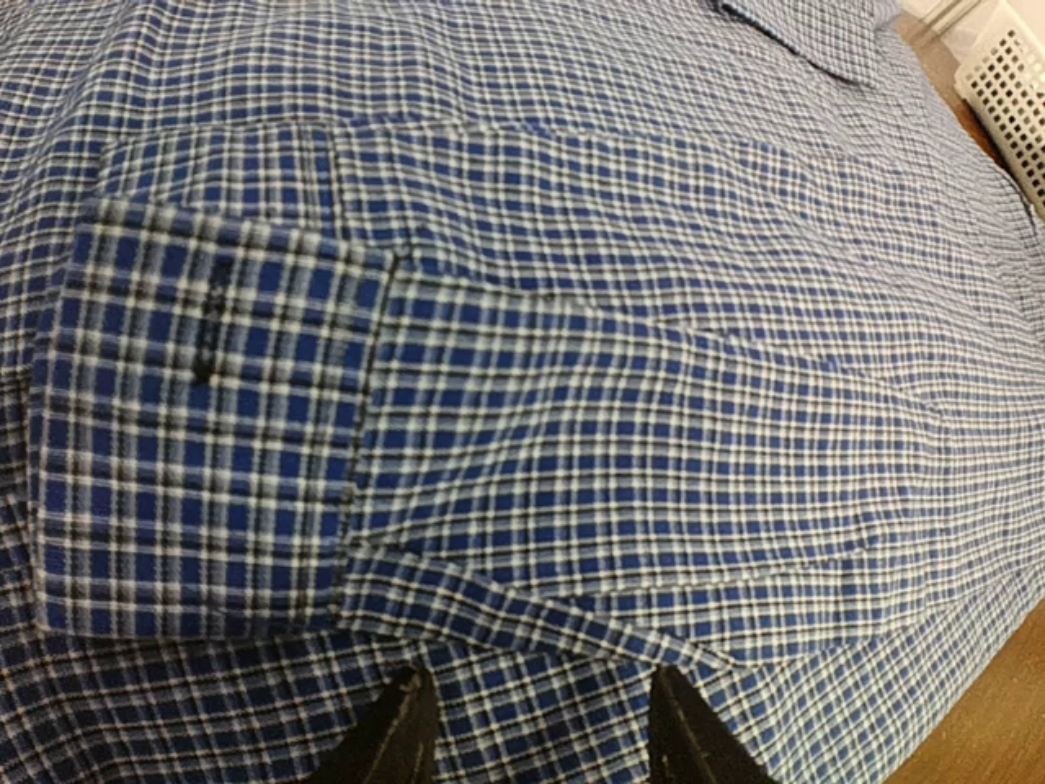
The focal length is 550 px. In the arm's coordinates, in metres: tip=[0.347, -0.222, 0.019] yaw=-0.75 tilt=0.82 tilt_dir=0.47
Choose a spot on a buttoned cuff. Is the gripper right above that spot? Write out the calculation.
Buttoned cuff: pixel (204, 433)
Going straight down, the gripper lands at: (531, 688)
Offset right in the picture: about -0.061 m
Offset up in the picture: about 0.040 m
Picture right, in the arm's axes = (cos(yaw), sin(yaw)) = (cos(-0.75), sin(-0.75)) = (0.732, -0.682)
Picture up, in the arm's axes = (-sin(yaw), cos(yaw)) = (0.682, 0.732)
Move = offset right * picture right + offset up * picture up = -0.061 * (0.732, -0.682) + 0.040 * (0.682, 0.732) = (-0.017, 0.071) m
Target = tip + move = (0.347, -0.222) + (-0.017, 0.071) = (0.330, -0.151) m
Length of the move = sqrt((-0.017)^2 + 0.071^2) = 0.073 m
Lined up (within 0.02 m)? 0.073 >= 0.02, so no
